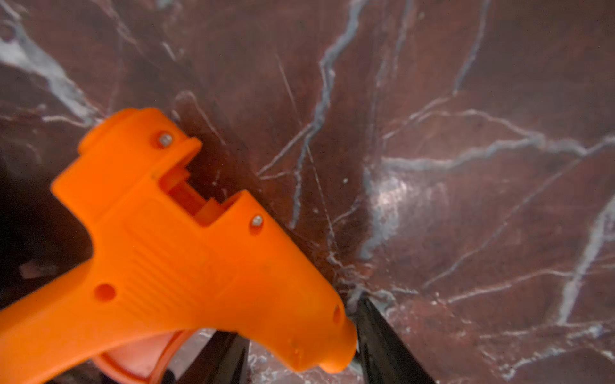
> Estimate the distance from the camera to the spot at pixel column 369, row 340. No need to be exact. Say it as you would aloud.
Seventy-seven millimetres.
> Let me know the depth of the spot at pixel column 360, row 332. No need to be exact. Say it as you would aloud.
Ninety millimetres.
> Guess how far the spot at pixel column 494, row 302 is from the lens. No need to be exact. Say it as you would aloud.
Ninety-three millimetres.
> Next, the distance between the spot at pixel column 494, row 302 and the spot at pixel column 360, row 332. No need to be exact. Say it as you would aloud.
Sixty millimetres.
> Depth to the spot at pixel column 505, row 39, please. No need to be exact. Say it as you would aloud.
Fifty-eight millimetres.
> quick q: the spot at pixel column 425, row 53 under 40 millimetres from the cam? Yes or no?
No.
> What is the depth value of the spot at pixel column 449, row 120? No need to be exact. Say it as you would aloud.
Sixty-six millimetres.
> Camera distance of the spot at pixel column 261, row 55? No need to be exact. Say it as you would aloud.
Sixty-two millimetres.
